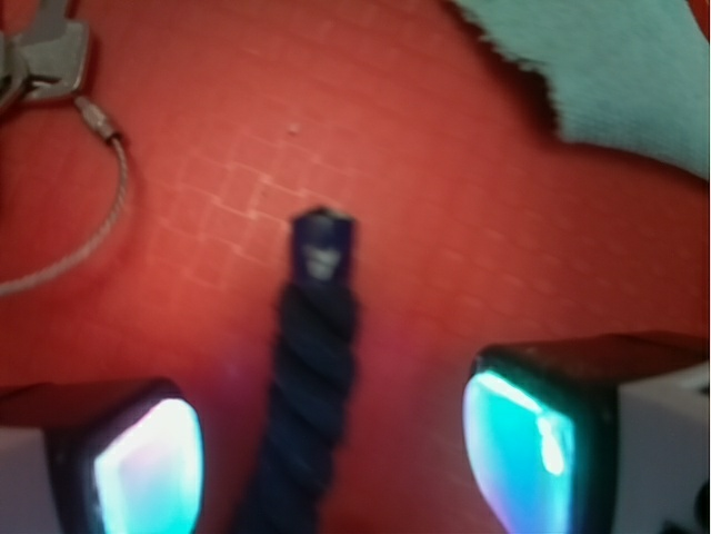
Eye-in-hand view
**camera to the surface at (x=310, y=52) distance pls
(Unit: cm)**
It's about 8.8 cm away.

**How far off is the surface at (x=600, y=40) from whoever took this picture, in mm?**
It's 86 mm away.

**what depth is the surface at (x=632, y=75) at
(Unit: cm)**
About 8.7 cm from the camera.

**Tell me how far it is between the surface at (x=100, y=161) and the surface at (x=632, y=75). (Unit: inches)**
Roughly 5.3 in.

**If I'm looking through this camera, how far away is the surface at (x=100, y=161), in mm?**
It's 83 mm away.

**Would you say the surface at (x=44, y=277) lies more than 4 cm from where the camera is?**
Yes

